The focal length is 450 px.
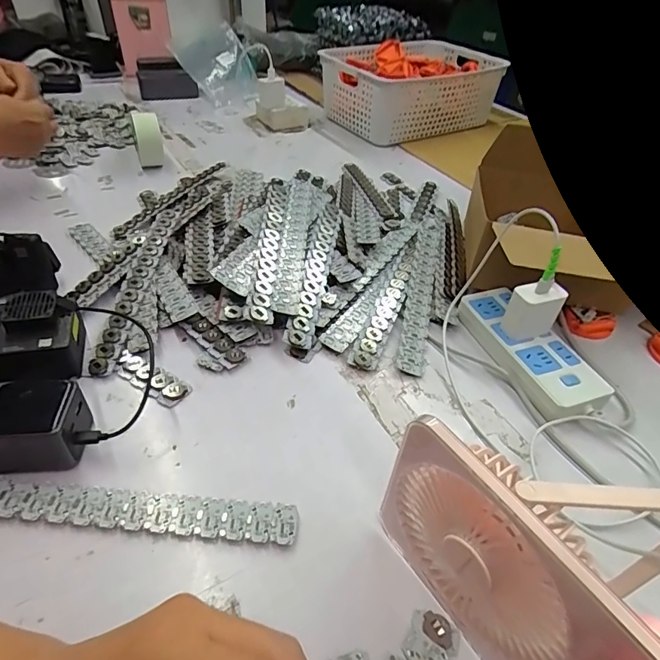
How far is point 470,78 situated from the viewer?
88.8 cm

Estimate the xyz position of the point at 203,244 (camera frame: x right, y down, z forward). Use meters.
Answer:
(-0.155, -0.105, 0.557)

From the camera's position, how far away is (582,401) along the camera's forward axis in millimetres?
413

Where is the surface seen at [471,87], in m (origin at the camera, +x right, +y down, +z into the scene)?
(0.282, -0.485, 0.905)

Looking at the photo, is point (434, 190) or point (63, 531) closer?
point (63, 531)

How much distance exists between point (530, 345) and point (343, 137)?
2.314 ft

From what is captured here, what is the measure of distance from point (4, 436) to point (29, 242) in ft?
0.80

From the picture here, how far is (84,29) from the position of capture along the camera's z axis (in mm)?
1158

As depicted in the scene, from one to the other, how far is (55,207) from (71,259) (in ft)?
0.58

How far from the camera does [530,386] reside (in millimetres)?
436

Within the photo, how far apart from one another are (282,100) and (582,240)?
66.8 cm

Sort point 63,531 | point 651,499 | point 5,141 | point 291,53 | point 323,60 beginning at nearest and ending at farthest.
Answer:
1. point 651,499
2. point 63,531
3. point 5,141
4. point 323,60
5. point 291,53

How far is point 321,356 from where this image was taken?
467mm

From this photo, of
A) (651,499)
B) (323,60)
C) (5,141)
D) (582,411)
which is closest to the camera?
(651,499)

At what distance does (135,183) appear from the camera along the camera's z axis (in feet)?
2.37

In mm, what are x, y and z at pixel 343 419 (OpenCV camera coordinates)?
(12, 81, 412)

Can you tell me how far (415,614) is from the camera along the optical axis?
297 mm

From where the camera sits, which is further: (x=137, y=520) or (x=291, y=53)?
(x=291, y=53)

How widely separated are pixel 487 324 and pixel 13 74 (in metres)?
0.79

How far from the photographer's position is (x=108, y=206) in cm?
67.7

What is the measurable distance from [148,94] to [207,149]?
0.30m

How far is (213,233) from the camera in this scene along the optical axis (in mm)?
573

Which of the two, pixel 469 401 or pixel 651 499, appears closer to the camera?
pixel 651 499
